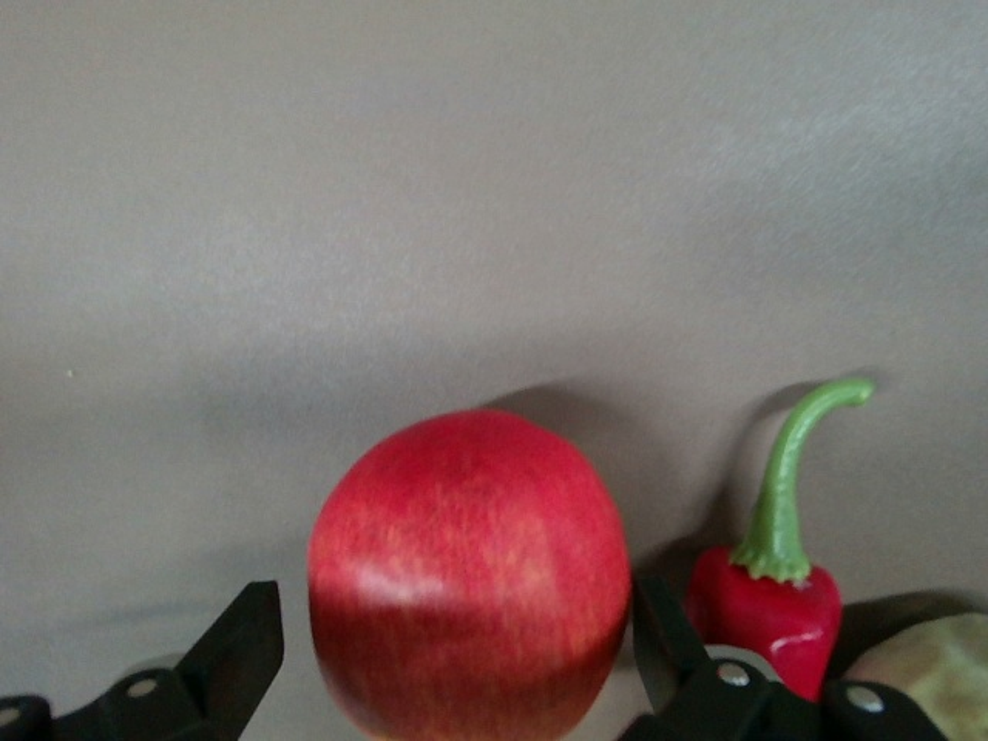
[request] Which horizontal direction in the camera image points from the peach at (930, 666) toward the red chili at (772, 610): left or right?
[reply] left
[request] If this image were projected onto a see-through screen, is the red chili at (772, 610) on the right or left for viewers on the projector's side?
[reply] right
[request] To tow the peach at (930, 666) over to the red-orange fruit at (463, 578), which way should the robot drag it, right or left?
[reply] left
